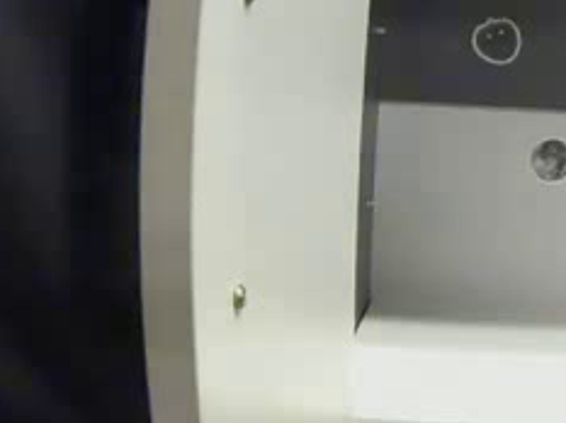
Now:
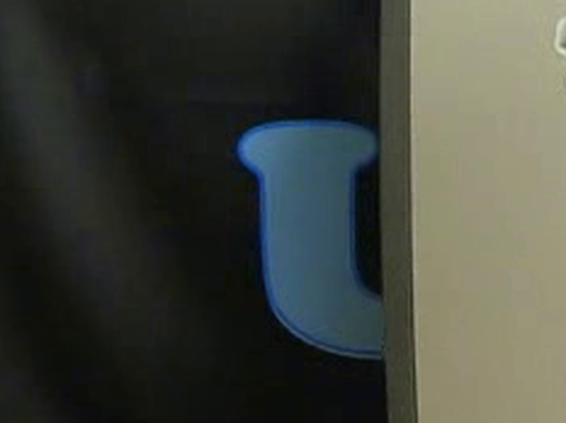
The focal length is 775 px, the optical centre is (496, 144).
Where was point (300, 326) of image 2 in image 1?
hidden
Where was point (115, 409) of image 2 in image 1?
[37, 316]
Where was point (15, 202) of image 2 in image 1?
out of view
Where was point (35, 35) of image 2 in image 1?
out of view
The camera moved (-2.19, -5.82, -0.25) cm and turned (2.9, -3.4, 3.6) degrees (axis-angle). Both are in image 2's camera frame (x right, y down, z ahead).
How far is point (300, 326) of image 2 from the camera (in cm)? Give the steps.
Match in image 1: hidden, so can't triangulate
Depth by eye: about 86.3 cm
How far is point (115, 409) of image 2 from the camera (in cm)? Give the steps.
Match in image 1: (37, 316)
Lens distortion: too large to triangulate
Depth by eye: about 79.1 cm
